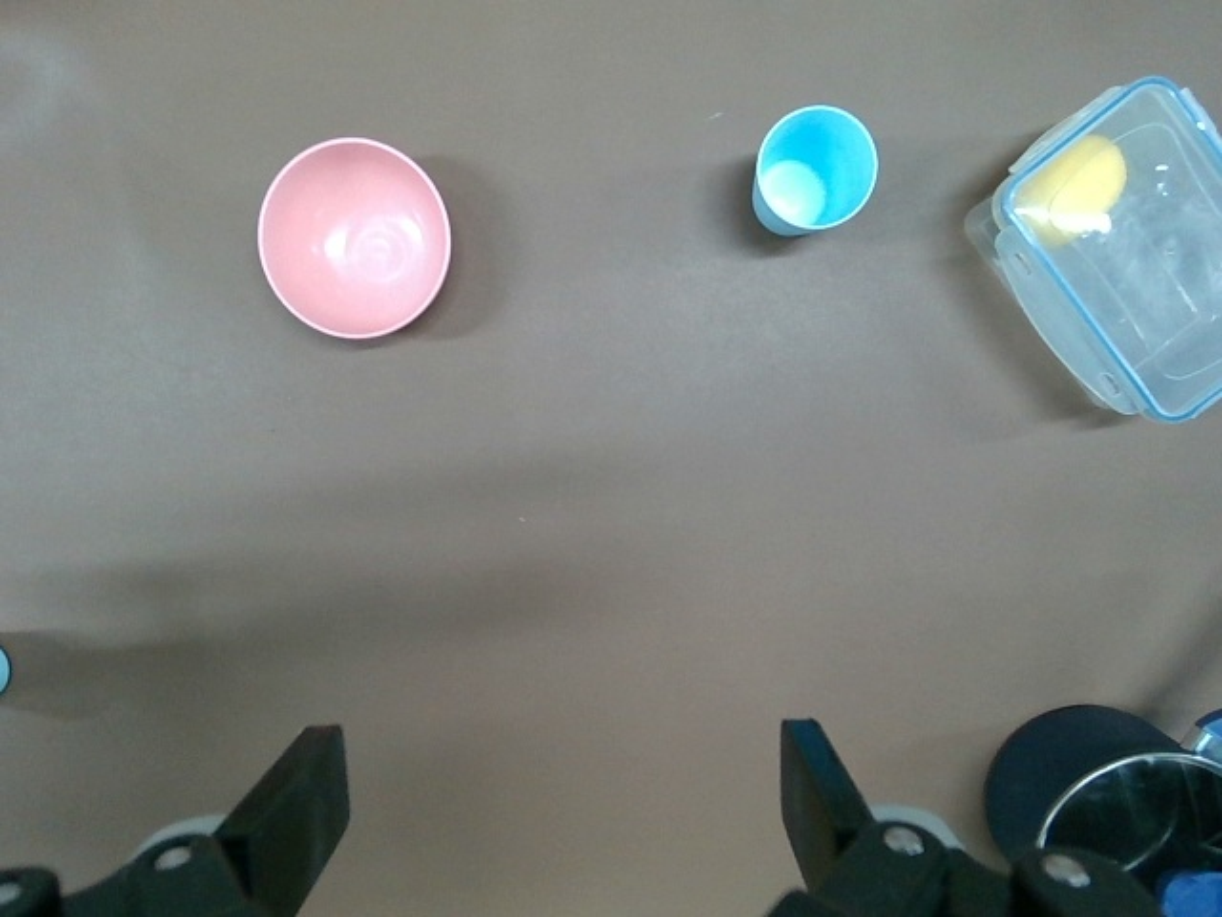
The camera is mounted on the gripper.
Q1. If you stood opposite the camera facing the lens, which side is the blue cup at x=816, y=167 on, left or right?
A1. Left.

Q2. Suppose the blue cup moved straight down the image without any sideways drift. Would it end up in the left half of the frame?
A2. No.

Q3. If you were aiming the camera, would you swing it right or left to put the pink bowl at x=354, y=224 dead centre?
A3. Left.

